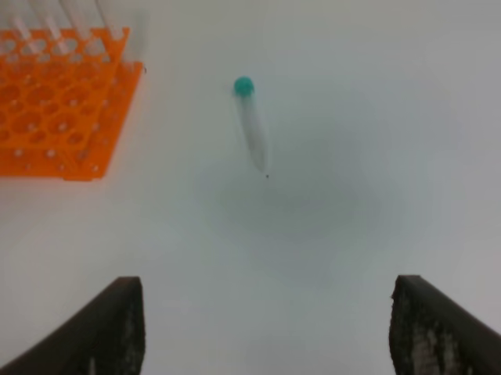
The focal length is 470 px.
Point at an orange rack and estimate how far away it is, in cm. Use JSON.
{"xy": [65, 103], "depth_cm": 46.3}
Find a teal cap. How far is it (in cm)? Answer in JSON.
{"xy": [243, 86], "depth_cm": 50.8}
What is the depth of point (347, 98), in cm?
48.8
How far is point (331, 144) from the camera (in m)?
0.457
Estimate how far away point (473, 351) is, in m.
0.083
